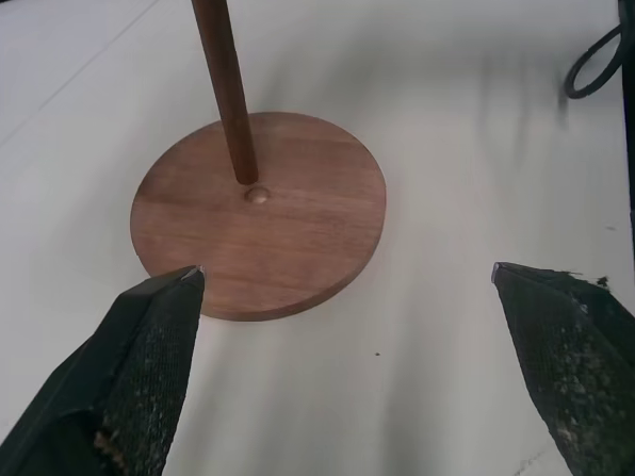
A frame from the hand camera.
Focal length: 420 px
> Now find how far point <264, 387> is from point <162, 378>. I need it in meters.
0.117 m.
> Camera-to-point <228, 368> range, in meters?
0.188 m.
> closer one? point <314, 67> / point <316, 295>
Point <316, 295>.
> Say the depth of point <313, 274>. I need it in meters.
0.204 m.
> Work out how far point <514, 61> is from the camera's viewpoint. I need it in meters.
0.307 m.
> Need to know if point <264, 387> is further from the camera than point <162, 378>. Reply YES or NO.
YES.
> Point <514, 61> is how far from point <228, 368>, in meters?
0.290 m.
